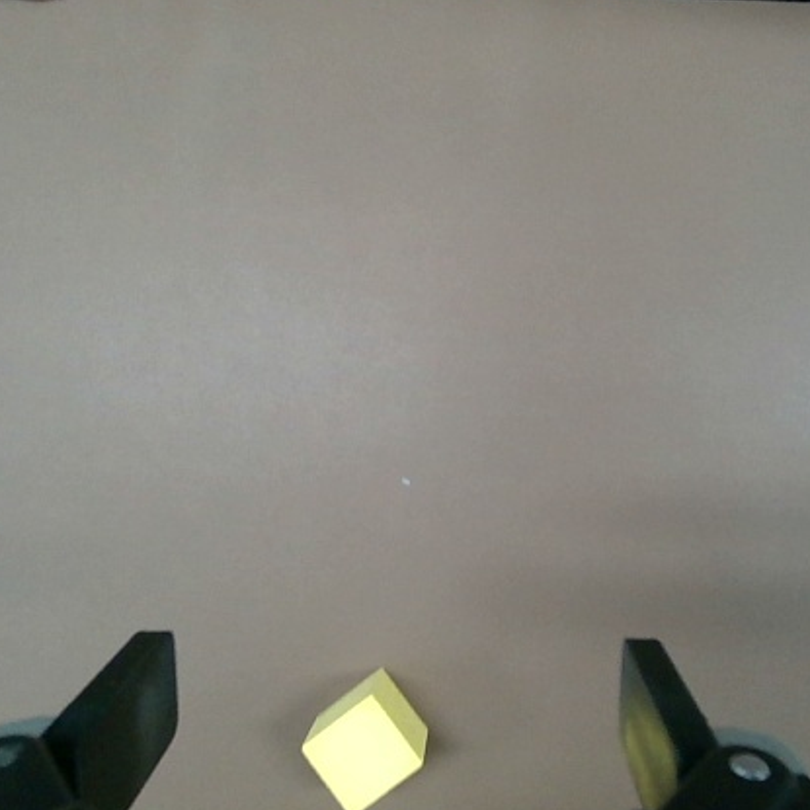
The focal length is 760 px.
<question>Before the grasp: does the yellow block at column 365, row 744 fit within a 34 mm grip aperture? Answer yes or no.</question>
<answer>No</answer>
